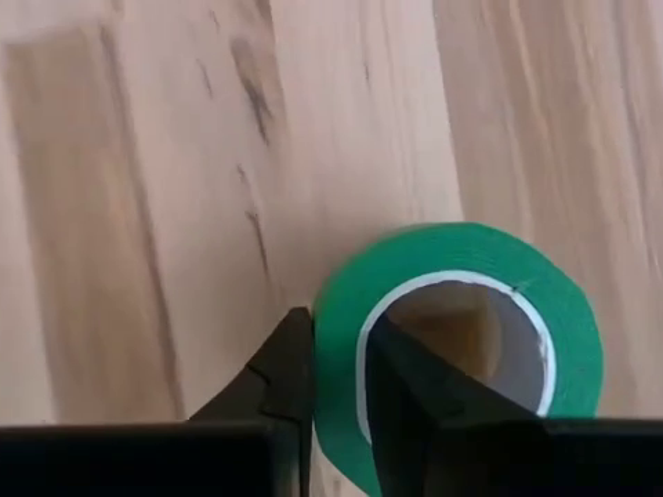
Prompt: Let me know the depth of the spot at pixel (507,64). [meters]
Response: 0.127

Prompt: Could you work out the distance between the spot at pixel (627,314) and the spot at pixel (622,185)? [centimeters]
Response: 3.5

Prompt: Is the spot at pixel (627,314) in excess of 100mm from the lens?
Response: yes

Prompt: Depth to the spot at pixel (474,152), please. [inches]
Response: 5.1

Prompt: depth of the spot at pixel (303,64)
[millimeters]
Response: 131

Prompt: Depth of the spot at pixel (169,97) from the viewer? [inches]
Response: 5.3

